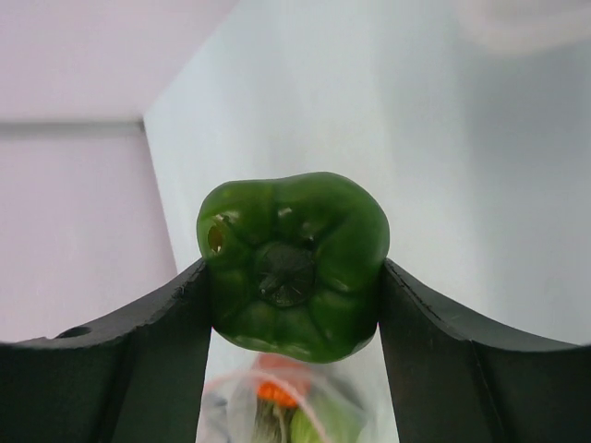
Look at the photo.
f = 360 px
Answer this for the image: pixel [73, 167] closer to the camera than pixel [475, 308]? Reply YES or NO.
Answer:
NO
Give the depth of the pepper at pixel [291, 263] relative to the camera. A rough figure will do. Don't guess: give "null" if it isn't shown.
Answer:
12 centimetres
